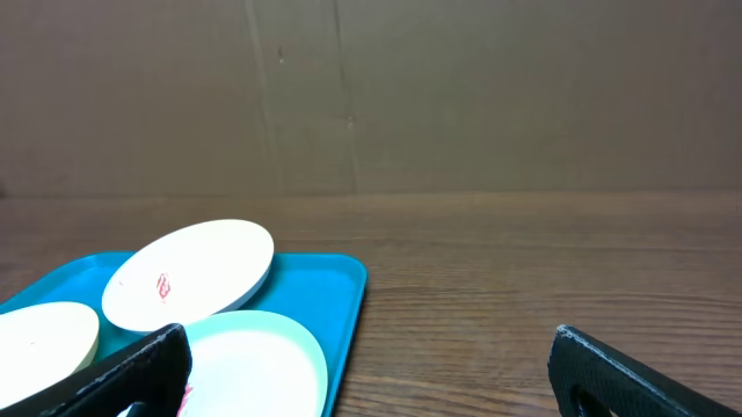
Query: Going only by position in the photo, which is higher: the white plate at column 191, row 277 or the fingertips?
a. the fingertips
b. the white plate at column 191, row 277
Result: b.
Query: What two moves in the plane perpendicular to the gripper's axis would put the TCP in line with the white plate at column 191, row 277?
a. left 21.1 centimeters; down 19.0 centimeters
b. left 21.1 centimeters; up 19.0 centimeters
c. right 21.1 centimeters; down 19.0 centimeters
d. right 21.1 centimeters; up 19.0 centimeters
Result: a.
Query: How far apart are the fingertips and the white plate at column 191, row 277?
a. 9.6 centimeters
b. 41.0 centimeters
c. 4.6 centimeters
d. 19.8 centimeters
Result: b.
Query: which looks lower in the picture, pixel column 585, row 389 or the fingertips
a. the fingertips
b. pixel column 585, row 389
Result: b.
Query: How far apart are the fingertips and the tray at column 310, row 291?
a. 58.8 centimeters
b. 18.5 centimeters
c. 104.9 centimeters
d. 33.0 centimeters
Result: d.
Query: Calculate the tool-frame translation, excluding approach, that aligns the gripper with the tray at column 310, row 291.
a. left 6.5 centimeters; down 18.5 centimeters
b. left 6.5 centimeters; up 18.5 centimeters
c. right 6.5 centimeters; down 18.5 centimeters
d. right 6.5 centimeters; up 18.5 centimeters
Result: a.
